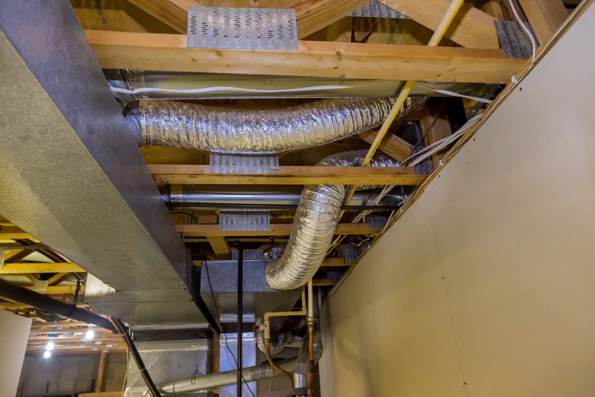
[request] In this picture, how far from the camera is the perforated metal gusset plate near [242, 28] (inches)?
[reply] 50.2
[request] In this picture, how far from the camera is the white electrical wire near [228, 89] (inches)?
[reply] 58.0
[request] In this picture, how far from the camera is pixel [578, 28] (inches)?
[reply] 44.2
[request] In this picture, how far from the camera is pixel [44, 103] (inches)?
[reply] 38.3
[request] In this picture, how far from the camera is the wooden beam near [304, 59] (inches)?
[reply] 50.9
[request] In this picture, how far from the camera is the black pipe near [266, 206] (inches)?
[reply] 88.2
